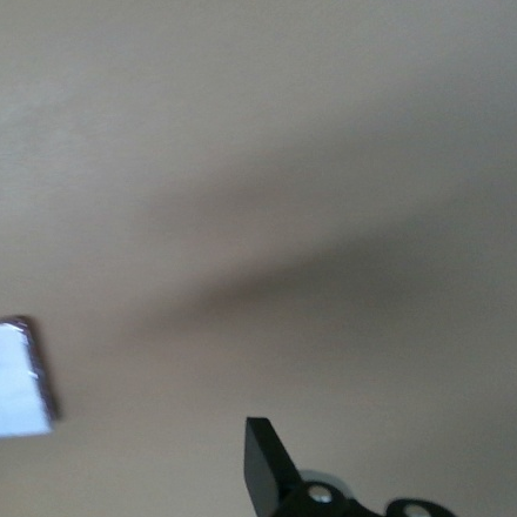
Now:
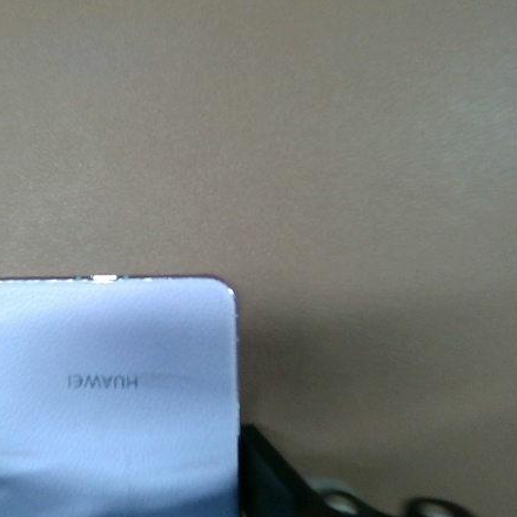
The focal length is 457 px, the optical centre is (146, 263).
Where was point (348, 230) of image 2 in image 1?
[73, 286]
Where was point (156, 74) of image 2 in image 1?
out of view
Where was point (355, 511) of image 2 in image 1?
on the gripper
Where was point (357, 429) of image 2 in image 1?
[98, 369]
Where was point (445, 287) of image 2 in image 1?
[123, 303]
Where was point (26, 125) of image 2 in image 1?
out of view
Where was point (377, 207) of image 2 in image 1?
[84, 273]
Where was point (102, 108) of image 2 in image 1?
out of view
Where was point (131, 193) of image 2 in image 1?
out of view
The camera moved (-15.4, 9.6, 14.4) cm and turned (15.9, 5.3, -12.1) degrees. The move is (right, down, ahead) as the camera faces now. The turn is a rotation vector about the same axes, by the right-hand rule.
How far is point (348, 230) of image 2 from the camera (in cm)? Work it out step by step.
Match in image 1: (73, 286)
Lens distortion: small
With the camera's turn undone = (73, 286) rotated by (-15.9, -5.3, 12.1) degrees = (7, 397)
Shift in x = 7 - 348 = -341 px
Pixels from centre = 7 - 146 = -139 px
Depth = (focal length * move right - pixels from centre * move ahead) / shift = (457 * (-15.4) - (-139) * 14.4) / (-341) = (-7037.8 - (-2001.6)) / (-341) = -5036.2 / (-341) = 14.8 cm
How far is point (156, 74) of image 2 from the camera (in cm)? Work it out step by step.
Match in image 1: out of view, so can't triangulate
Depth ≈ 15.1 cm
